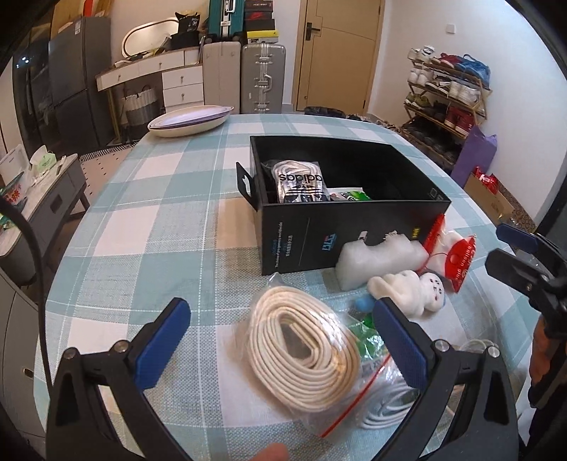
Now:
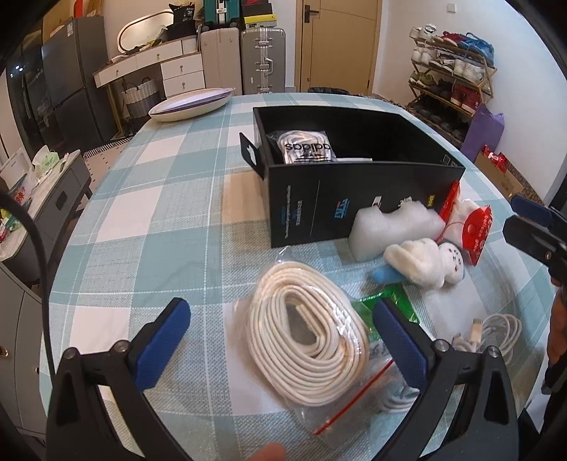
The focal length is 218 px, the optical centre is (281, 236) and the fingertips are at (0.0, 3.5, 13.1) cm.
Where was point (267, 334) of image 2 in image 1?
[265, 350]
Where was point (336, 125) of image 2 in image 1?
[329, 154]
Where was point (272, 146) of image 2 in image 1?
[266, 174]
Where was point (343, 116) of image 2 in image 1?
[337, 146]
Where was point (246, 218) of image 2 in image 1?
[239, 244]
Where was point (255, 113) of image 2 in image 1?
[252, 142]
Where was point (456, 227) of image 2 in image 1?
[439, 257]
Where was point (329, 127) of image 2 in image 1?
[322, 156]
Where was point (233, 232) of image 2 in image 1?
[226, 258]
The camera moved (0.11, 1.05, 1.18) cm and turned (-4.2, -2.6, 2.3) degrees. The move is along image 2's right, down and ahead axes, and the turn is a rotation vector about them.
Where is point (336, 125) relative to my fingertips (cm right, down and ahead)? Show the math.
Match in image 1: (329, 154)
Lens distortion: too large to triangulate
Estimated depth: about 21.4 cm
Right of the camera: about 6.1 cm
Down from the camera: about -12.2 cm
Offset = (right, down, depth) - fingertips = (6.1, -12.2, 21.4) - (0.0, 3.5, 13.1) = (6.1, -15.7, 8.3) cm
Between the fingers? no
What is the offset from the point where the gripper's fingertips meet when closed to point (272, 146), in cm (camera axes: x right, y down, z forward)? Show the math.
Match in image 1: (266, 174)
Lens distortion: too large to triangulate
Estimated depth: about 21.7 cm
Right of the camera: about -1.0 cm
Down from the camera: about -9.5 cm
Offset = (right, down, depth) - fingertips = (-1.0, -9.5, 21.7) - (0.0, 3.5, 13.1) = (-1.0, -13.0, 8.6) cm
Between the fingers? no
